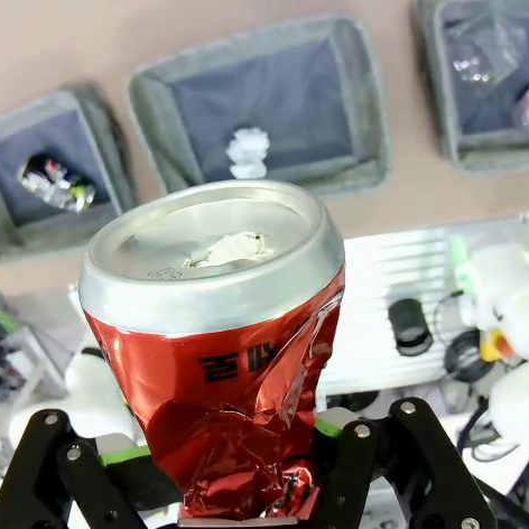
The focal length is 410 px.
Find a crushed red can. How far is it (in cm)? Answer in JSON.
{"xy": [213, 285], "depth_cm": 7.6}
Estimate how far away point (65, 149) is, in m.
0.572
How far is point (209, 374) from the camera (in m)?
0.082
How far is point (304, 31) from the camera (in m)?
0.432
